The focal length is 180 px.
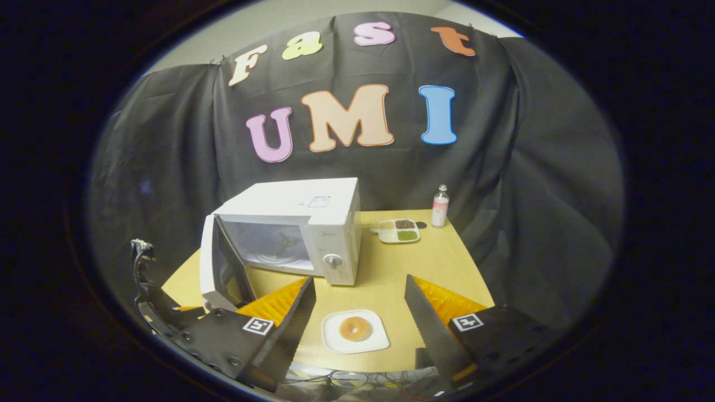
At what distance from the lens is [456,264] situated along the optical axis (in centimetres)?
47.2

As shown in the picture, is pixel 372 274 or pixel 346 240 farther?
pixel 372 274

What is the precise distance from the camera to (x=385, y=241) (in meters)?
0.623

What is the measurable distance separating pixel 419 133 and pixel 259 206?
66.3cm

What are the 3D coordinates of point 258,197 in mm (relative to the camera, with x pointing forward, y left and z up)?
(510, 320, 30)

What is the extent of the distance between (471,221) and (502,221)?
18.2 cm

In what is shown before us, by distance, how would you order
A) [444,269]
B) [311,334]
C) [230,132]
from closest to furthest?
[311,334]
[444,269]
[230,132]

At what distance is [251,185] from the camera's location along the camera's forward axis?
2.836ft

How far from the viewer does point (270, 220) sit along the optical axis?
39.9cm

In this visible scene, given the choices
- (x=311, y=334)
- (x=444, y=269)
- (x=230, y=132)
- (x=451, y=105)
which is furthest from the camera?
(x=230, y=132)

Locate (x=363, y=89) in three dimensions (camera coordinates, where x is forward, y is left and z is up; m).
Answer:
(0.580, -0.022, 0.536)

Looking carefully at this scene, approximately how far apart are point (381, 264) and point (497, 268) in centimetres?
72.7

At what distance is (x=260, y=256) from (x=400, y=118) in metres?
0.798

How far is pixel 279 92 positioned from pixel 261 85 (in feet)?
0.434

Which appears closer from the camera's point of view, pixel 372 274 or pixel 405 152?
pixel 372 274

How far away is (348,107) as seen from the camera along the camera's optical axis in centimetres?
62.7

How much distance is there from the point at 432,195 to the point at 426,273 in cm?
45.1

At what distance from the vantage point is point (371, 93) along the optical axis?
0.586 m

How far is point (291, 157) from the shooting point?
76.7cm

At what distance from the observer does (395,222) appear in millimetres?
733

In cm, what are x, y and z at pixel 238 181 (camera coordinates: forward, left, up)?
(85.9, 69.7, 16.2)

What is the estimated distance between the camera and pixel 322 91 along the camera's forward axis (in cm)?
60.0
